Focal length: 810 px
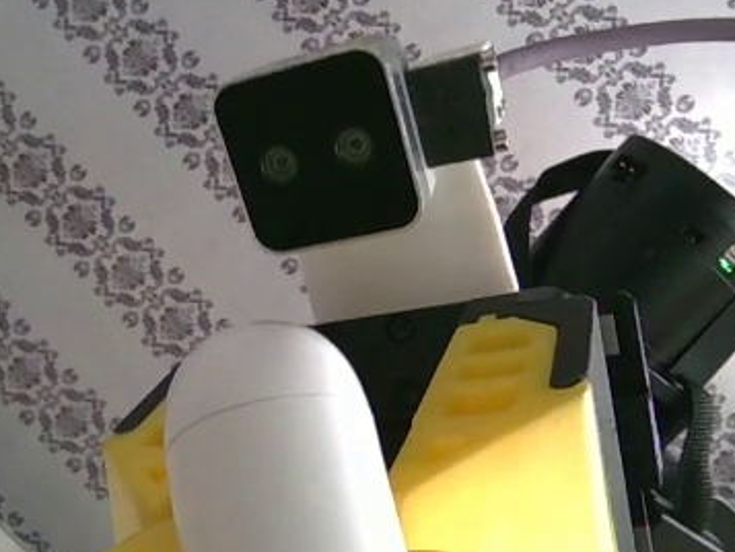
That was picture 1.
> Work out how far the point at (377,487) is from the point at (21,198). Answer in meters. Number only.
0.667
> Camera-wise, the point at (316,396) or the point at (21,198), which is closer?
point at (316,396)
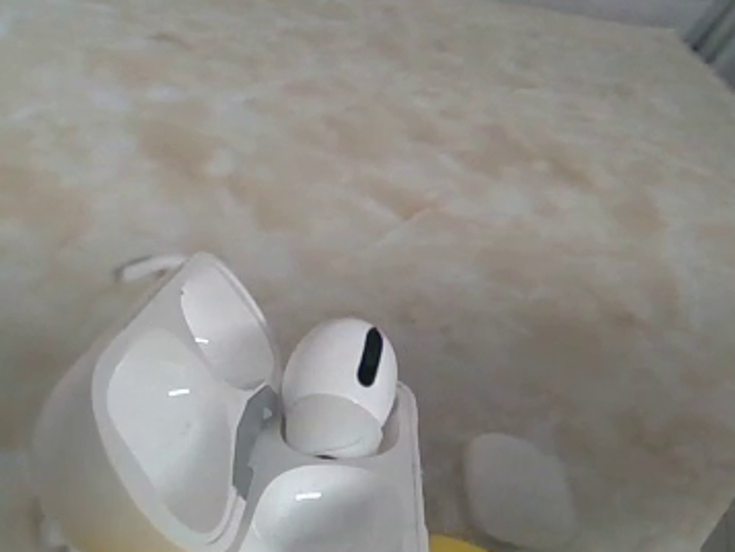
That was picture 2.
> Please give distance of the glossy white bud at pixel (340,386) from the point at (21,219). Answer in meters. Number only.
0.274
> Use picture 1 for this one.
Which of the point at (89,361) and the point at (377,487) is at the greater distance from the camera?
point at (89,361)
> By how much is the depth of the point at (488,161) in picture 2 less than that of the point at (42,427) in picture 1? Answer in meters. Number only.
0.169
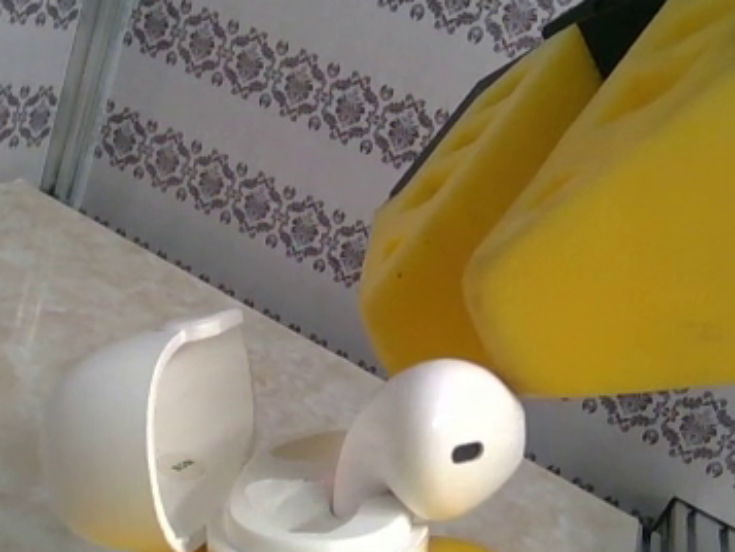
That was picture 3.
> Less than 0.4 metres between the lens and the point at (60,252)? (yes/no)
No.
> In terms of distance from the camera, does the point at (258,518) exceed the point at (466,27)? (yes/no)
No.
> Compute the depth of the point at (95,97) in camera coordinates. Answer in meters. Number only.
0.886
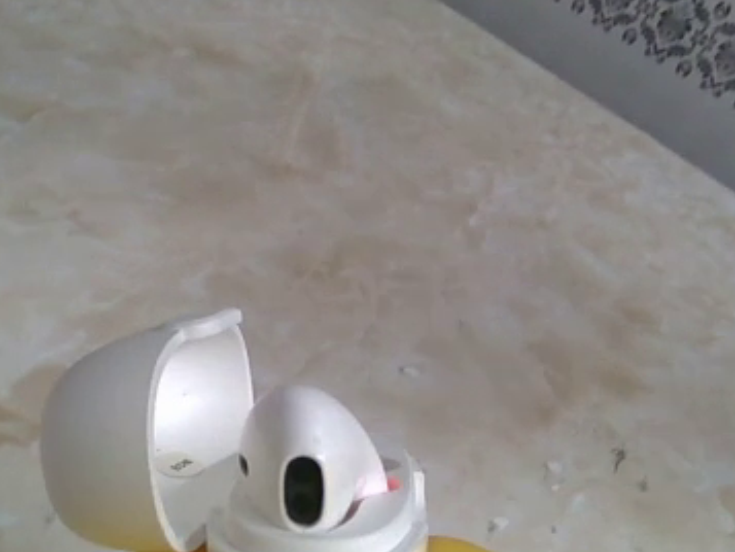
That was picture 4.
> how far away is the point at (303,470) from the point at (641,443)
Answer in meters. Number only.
0.345
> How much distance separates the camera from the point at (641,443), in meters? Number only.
0.384
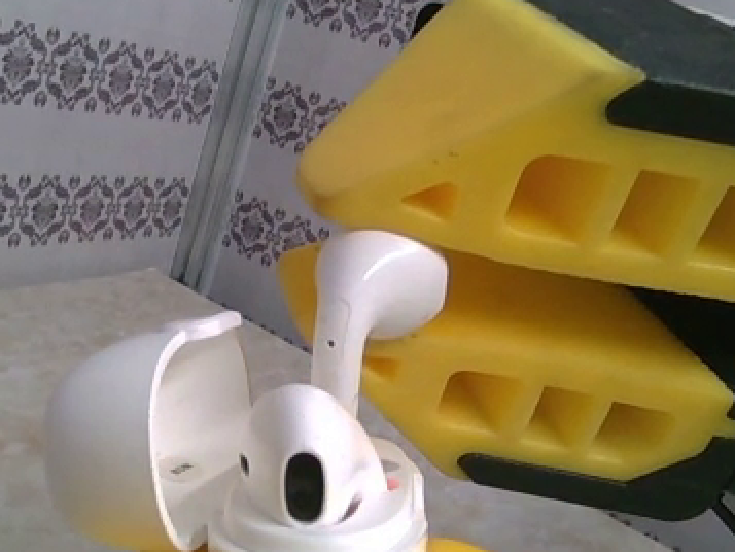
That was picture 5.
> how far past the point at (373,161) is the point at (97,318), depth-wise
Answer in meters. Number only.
0.628
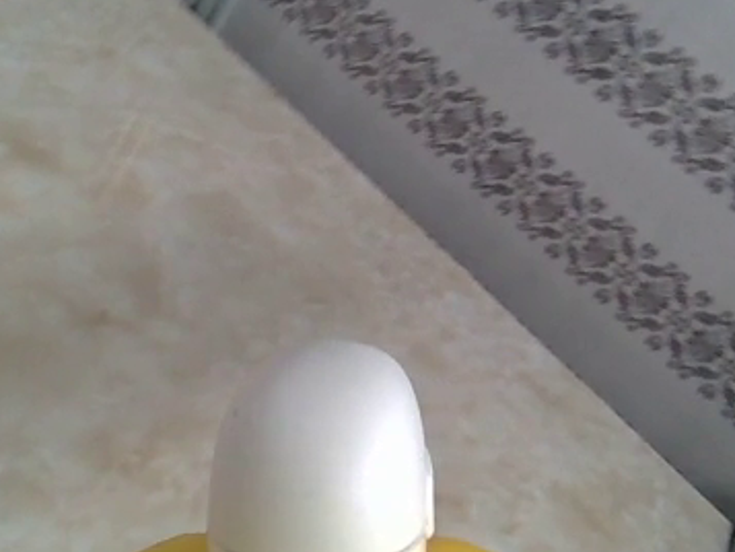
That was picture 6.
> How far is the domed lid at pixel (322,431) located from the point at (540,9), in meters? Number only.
0.715
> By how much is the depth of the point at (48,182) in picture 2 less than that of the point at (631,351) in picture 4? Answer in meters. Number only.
0.088
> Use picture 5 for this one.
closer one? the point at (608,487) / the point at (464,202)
point at (464,202)
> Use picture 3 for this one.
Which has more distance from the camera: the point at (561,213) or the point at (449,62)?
point at (449,62)
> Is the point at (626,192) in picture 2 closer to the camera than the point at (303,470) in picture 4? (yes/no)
No.
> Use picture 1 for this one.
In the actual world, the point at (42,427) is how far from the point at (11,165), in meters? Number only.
0.230
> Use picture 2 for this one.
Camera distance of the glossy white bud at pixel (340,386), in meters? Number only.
0.101
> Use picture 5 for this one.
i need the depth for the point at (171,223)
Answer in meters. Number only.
0.915
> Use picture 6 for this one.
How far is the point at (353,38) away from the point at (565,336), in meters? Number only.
0.355
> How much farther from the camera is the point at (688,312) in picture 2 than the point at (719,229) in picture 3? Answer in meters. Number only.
0.430
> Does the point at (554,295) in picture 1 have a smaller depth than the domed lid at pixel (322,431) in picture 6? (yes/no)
No.
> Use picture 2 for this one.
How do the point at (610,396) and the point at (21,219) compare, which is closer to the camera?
point at (21,219)
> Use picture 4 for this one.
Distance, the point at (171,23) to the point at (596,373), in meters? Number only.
0.362
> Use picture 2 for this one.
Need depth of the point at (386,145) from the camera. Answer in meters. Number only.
0.489
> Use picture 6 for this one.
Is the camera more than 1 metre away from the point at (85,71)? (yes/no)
No.
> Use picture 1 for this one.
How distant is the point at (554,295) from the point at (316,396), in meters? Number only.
0.099
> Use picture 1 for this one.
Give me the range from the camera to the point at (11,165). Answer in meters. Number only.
0.664
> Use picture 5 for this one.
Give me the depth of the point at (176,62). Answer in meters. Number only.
0.821
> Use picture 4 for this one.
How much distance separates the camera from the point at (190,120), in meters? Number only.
0.462
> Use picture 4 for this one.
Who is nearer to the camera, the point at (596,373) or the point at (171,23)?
point at (596,373)
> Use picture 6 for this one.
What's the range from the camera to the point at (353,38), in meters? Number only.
0.808
